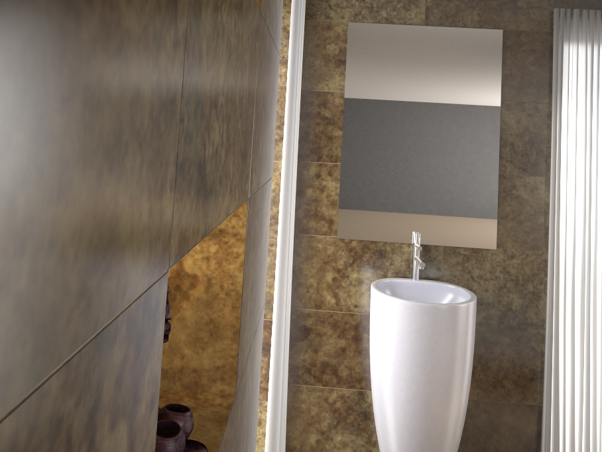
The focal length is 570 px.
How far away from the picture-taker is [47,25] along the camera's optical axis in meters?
0.24

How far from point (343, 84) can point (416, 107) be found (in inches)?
14.7

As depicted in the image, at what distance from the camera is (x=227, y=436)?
1.06m

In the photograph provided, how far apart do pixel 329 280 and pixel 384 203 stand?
46 cm

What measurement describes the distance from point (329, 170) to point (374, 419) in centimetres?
111

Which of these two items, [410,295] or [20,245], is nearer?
[20,245]

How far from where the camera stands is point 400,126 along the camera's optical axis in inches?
111

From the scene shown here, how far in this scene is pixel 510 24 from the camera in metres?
2.73

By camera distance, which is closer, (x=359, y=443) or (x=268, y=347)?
(x=268, y=347)

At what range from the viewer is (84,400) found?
1.14 feet

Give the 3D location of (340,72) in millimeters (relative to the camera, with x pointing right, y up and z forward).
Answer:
(201, 755, 2793)

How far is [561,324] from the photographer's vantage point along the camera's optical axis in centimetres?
292

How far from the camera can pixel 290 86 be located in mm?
1774

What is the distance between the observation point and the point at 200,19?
53 cm

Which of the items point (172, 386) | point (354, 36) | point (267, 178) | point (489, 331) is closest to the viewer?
point (172, 386)

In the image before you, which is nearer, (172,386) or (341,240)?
(172,386)

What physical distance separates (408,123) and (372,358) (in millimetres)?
1084

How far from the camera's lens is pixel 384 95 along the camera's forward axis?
9.18ft

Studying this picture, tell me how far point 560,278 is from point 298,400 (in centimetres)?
139

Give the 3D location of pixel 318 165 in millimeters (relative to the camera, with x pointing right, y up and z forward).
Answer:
(88, 297, 2864)

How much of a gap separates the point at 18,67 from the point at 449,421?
263cm

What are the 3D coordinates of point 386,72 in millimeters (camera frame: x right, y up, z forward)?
(428, 754, 2778)

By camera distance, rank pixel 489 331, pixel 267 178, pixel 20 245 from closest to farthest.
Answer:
pixel 20 245, pixel 267 178, pixel 489 331
